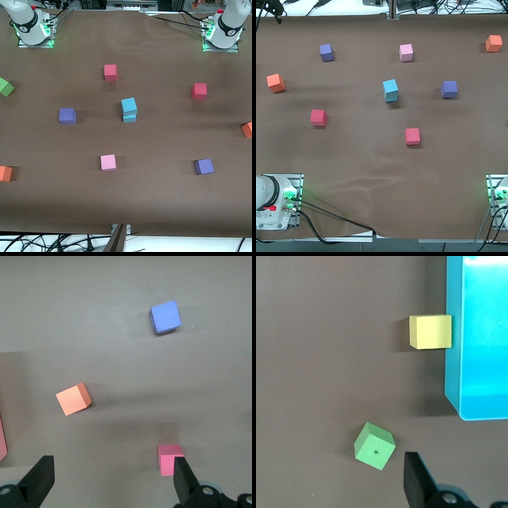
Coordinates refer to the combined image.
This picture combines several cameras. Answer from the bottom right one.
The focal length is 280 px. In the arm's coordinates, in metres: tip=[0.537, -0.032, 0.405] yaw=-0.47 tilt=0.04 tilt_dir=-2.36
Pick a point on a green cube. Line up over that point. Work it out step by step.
Green cube: pixel (374, 445)
Where the gripper would land: (339, 356)
Gap right in the image ≈ 0.068 m
Gap up in the image ≈ -0.171 m
Image right, in the arm's axes = (cos(yaw), sin(yaw)) = (cos(-0.47), sin(-0.47)) = (0.892, -0.453)
Image up, in the arm's axes = (-sin(yaw), cos(yaw)) = (0.453, 0.892)
Move = gap right × image right + gap up × image up = 0.068 × (0.892, -0.453) + (-0.171) × (0.453, 0.892) = (-0.017, -0.183) m
Goal = tip + move = (0.537, -0.032) + (-0.017, -0.183) = (0.520, -0.215) m
Distance to move = √((-0.017)² + (-0.183)²) = 0.184 m
Lined up to begin with (within 0.02 m)? 0.184 ≥ 0.02, so no
